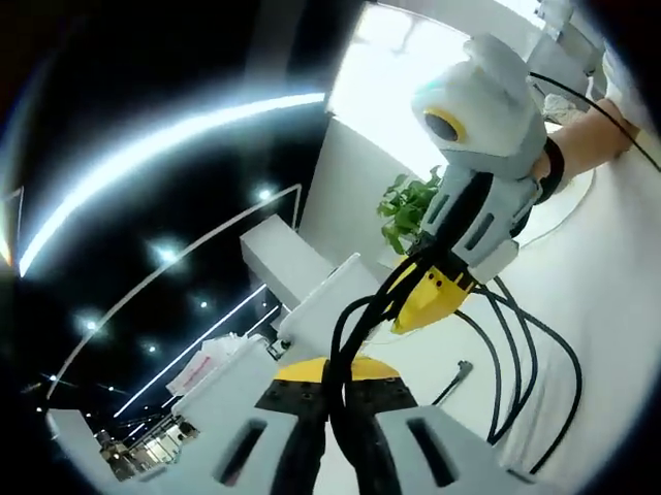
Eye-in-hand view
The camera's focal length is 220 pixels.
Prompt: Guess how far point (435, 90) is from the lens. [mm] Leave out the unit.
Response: 82

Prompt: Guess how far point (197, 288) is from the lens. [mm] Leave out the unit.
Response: 3260

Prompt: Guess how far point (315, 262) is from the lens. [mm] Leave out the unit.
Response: 3229

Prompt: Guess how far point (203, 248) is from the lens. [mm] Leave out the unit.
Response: 2863

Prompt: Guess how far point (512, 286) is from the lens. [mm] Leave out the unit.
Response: 212

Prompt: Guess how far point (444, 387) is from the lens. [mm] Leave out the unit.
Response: 192

